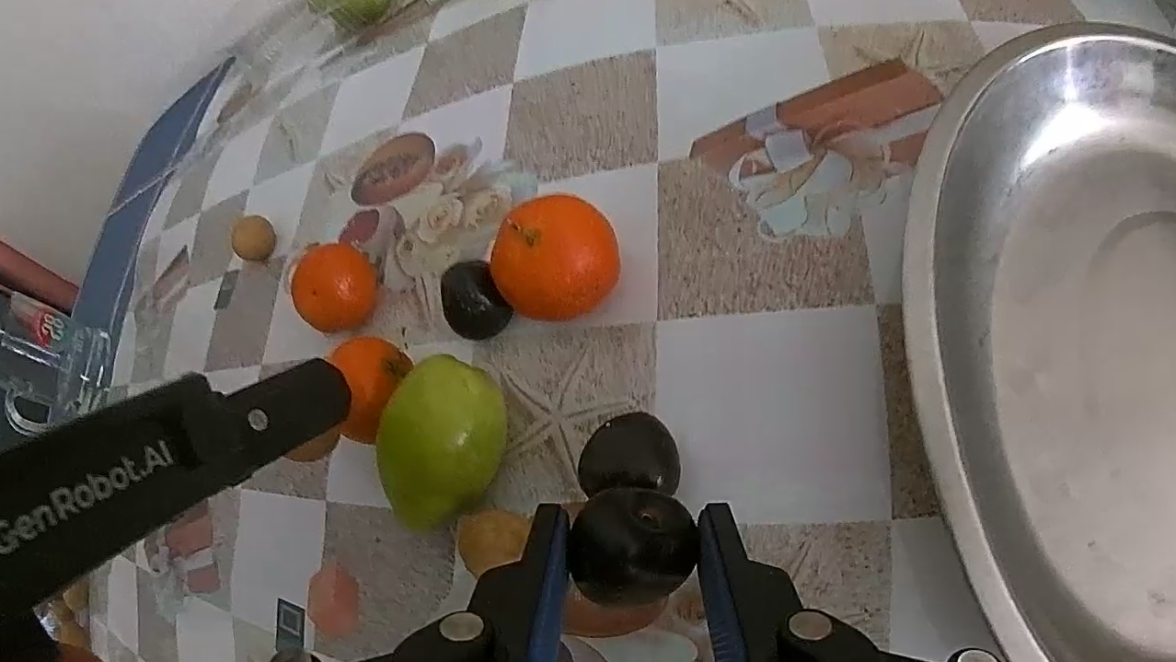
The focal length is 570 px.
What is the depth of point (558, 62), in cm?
22.2
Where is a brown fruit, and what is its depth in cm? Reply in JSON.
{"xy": [253, 239], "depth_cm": 24.6}
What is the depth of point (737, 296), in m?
0.167
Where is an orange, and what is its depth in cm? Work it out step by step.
Location: (555, 251)
Opposite edges: (491, 275), (616, 240)
Size in pixels = √((616 - 491)² + (275 - 240)²) = 130 px
True size ≈ 3.9 cm
Distance from the camera = focal length · true size / size in pixels = 570 · 3.9 / 130 = 17.1 cm
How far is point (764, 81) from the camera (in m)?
0.186
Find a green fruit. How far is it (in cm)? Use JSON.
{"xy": [443, 426], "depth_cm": 15.1}
